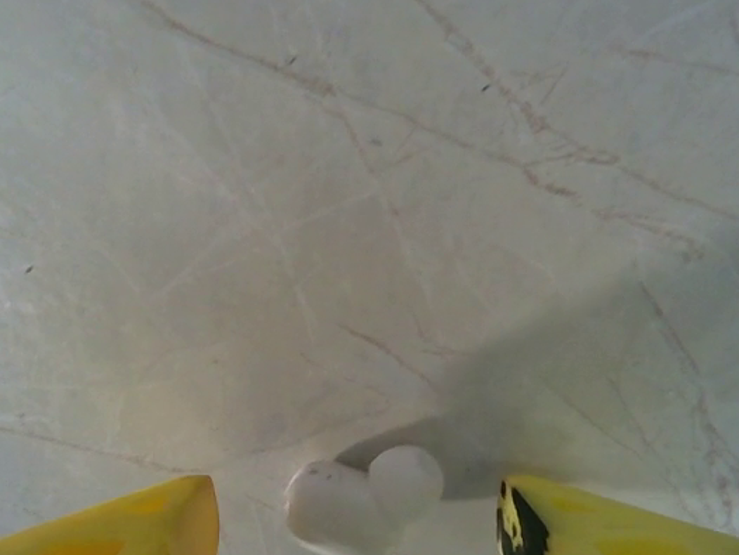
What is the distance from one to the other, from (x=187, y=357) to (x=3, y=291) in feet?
0.11

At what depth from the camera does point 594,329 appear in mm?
81

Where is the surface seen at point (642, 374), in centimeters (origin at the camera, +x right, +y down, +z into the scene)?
(4.1, 1.5, 8.3)

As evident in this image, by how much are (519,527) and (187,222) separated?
0.07m

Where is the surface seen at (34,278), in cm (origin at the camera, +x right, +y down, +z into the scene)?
(-5.6, 0.0, 9.0)

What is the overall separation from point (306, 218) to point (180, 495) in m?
0.04

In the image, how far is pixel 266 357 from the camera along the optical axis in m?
0.09

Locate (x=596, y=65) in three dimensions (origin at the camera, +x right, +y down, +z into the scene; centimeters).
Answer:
(2.7, -2.5, 6.6)

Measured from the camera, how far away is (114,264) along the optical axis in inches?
3.41

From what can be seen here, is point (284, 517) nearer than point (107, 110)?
No

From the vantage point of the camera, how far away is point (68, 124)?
7.7 cm

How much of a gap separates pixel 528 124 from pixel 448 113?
0.01 metres

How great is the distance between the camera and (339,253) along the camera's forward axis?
81 mm

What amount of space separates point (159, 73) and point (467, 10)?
0.04 meters

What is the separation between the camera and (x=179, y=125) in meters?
0.08

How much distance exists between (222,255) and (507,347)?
0.149 ft

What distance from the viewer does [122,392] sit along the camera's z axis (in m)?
0.10

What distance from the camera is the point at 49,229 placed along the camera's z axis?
8.5 centimetres

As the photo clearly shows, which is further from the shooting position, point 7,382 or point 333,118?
point 7,382

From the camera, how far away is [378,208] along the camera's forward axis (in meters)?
0.08
